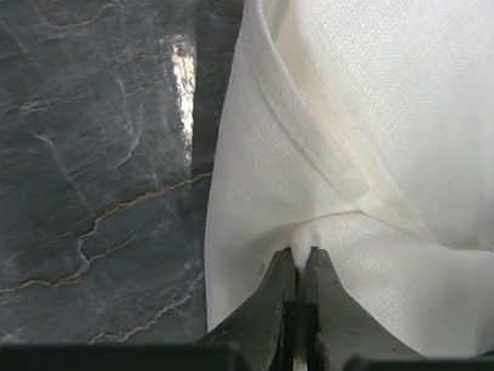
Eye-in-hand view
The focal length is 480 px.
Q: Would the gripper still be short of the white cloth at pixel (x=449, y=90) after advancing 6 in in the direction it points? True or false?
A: false
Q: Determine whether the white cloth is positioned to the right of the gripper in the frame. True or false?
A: true
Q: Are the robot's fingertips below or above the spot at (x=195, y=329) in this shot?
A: above
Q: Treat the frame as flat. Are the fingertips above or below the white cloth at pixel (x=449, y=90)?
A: below
